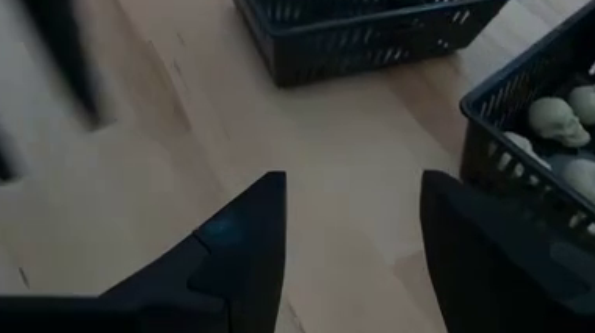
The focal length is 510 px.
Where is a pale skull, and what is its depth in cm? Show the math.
Pixel: (555, 122)
Edges: (539, 100), (571, 146)
Apparent size = √((571 − 539)² + (146 − 100)²) = 56 px
Actual size ≈ 3.0 cm
Depth = focal length × actual size ÷ apparent size = 510 × 3.0 ÷ 56 = 27.3 cm
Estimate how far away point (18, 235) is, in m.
0.208
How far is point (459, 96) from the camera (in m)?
0.296
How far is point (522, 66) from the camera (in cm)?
24.2
